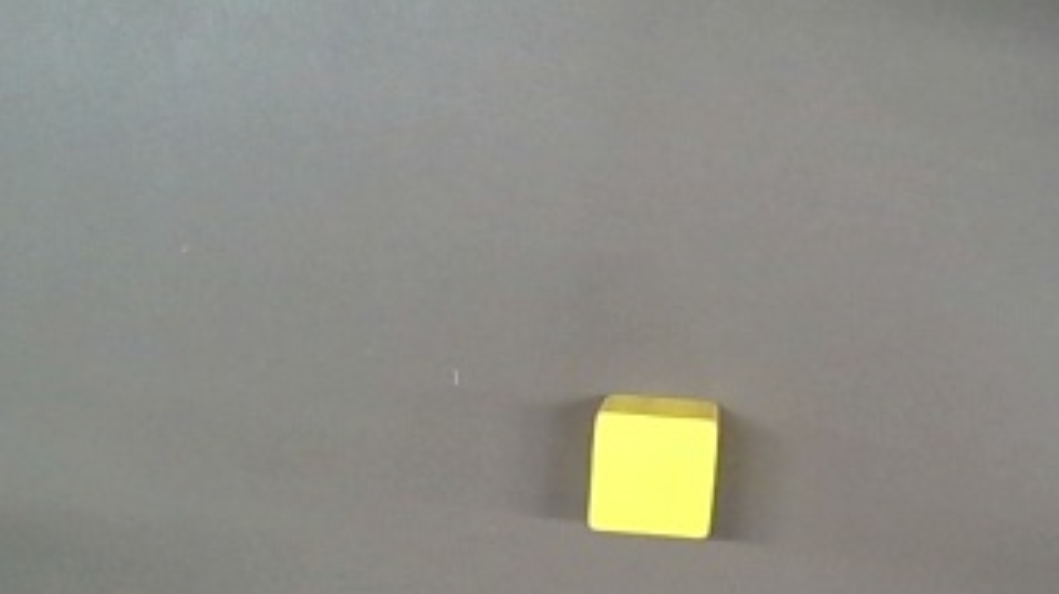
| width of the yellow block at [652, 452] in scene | 4.9 centimetres |
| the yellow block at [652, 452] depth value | 51.4 centimetres |
